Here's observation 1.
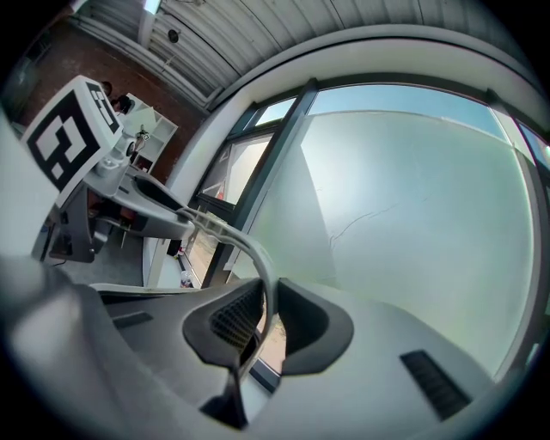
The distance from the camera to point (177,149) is 178.9 cm.
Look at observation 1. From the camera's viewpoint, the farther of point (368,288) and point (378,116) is point (378,116).
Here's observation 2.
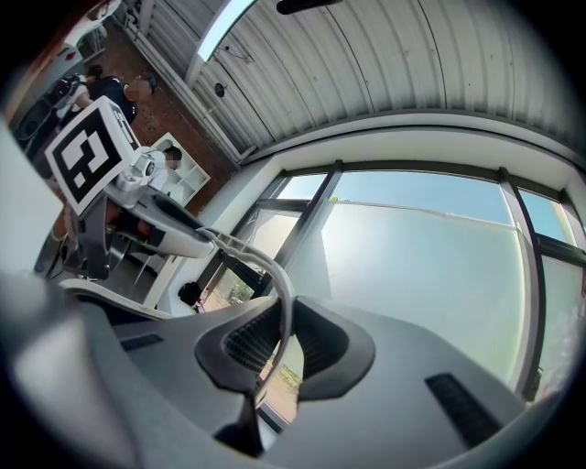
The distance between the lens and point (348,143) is 118.7 cm.
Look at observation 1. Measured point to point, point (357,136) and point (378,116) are 22.5 cm apart.
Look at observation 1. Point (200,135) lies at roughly 126.0 cm from the camera.
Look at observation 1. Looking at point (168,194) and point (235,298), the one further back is point (168,194).
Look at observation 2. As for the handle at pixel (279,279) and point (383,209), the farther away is point (383,209).
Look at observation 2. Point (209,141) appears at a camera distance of 200.2 cm.
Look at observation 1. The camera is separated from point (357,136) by 58.0 cm.
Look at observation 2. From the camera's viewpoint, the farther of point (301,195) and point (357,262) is point (301,195).
